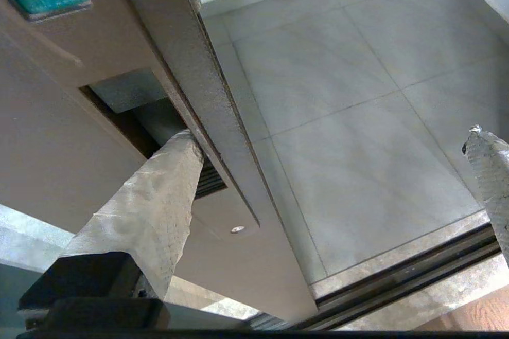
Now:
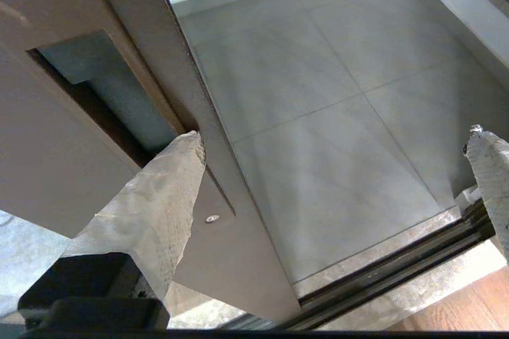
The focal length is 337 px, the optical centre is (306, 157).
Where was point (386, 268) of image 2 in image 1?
[424, 264]
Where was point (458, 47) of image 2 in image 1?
[498, 43]
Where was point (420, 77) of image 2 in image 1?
[458, 74]
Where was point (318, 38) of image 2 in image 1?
[354, 34]
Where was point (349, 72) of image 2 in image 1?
[386, 68]
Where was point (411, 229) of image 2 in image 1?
[449, 226]
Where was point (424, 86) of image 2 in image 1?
[462, 83]
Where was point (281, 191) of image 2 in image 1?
[318, 185]
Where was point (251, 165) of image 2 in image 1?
[289, 158]
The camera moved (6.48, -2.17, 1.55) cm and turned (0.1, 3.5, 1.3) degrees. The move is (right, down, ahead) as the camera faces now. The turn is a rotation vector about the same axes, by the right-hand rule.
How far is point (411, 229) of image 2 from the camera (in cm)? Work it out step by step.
In image 1: (449, 226)
Lens distortion: small
Without the rotation = (449, 226) rotated by (-0.1, -3.5, -1.3) degrees = (427, 222)
Shift in x = 427 - 411 = 16 px
Pixels from centre = 427 - 306 = 121 px
Depth = (focal length · move right - pixels from centre · move ahead) / shift = (337 · 6.48 - 121 · 1.55) / 16 = (2183.76 - 187.55) / 16 = 1996.21 / 16 = 124.8 cm
